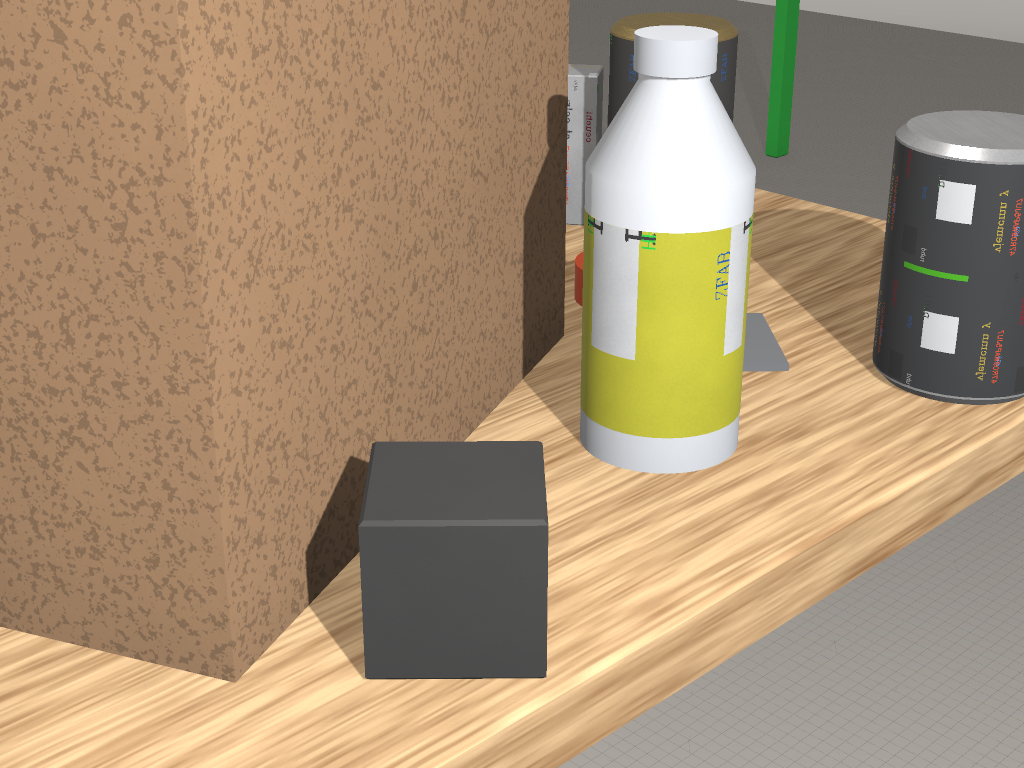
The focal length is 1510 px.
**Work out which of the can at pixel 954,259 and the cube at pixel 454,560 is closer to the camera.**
The cube

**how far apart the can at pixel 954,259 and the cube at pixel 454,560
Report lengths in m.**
About 0.282 m

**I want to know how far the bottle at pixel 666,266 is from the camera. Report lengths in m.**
About 0.543 m

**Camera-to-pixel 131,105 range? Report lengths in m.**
About 0.387 m

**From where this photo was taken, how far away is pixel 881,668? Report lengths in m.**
About 1.675 m

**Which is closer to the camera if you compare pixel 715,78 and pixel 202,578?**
Pixel 202,578

